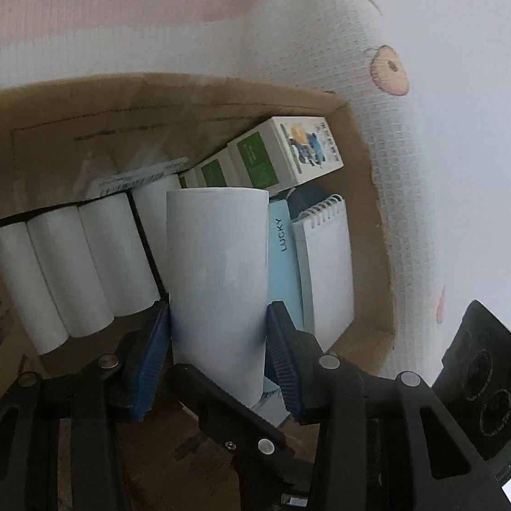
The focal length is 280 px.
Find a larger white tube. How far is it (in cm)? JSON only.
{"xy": [217, 228], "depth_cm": 10.5}
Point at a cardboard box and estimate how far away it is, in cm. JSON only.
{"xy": [287, 152], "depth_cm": 17.3}
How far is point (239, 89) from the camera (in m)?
0.126
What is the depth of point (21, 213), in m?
0.169
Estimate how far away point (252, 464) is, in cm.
7.6
